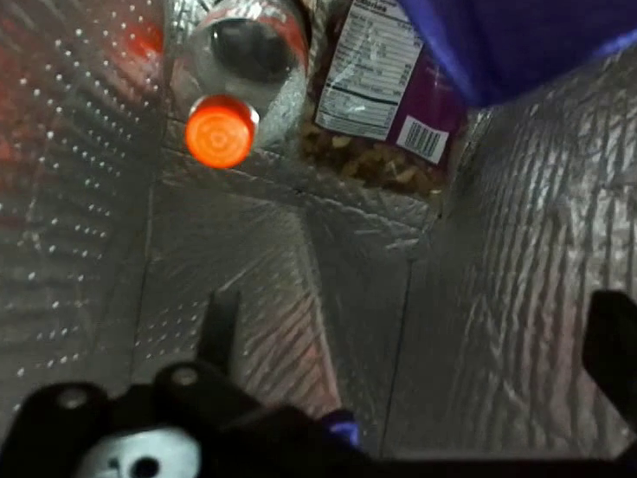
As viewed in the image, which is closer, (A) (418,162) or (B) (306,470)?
(B) (306,470)

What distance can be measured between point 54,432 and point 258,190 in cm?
41.2

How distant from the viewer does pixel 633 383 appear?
0.14 m

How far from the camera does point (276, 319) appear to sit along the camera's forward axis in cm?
30.4

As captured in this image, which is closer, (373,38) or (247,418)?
(247,418)

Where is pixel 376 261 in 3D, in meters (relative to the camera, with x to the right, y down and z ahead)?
(0.045, 0.018, 0.505)

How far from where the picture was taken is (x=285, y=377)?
0.27m

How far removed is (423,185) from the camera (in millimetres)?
506

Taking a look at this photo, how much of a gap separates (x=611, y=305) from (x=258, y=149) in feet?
1.22

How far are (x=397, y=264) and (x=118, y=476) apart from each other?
41.5cm

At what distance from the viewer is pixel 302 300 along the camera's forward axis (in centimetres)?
30.4

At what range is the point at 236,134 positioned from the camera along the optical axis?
0.28 metres

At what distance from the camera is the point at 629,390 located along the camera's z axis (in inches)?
5.57

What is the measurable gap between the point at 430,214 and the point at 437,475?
43.8 centimetres

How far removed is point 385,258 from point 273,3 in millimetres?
222

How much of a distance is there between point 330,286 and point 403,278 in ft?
0.59

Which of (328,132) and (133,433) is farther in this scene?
(328,132)

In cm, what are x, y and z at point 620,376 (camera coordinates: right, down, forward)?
(6.8, 3.1, 14.6)

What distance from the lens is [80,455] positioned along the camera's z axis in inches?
3.66

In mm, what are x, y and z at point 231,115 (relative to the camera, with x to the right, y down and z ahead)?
(-39, -54, 281)

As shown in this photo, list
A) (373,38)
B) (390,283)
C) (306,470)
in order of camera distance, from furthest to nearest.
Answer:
(390,283), (373,38), (306,470)

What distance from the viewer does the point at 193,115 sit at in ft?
0.92

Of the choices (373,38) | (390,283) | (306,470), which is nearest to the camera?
(306,470)
